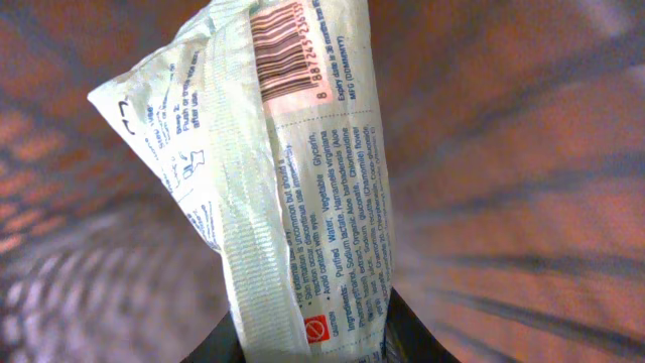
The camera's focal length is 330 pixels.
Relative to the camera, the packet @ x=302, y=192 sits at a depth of 7.4 cm.
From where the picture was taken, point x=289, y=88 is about 7.6 cm away.
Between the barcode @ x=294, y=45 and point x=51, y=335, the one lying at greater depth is point x=51, y=335.
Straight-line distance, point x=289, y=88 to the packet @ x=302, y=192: 2.5 cm.
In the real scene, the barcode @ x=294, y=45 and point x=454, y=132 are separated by 31.2 cm, point to point.
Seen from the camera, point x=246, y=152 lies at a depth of 7.4 cm.
